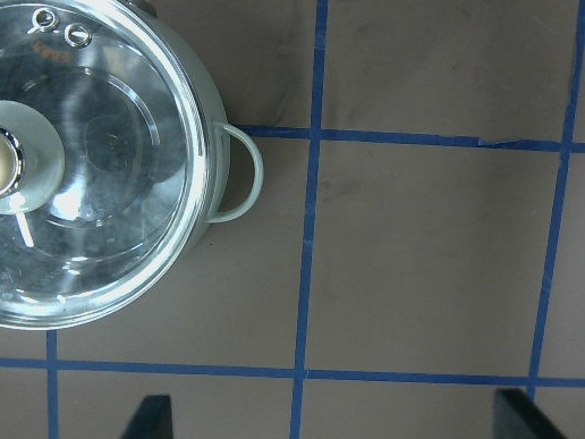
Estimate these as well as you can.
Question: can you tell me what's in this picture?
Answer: a pot with a clear lid and a looped side handle sits on a plain surface marked with a grid of lines, with dark gripper tips showing at the bottom edge.

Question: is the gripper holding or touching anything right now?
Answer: no, it doesn't look like the gripper is holding or touching anything.

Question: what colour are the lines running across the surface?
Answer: dark blue

Question: I'm wondering how far the lid at (95, 199) is from the spot at (325, 66). Round it.
Answer: About 23 cm.

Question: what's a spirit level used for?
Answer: it's used to check whether a surface is perfectly horizontal or vertical.

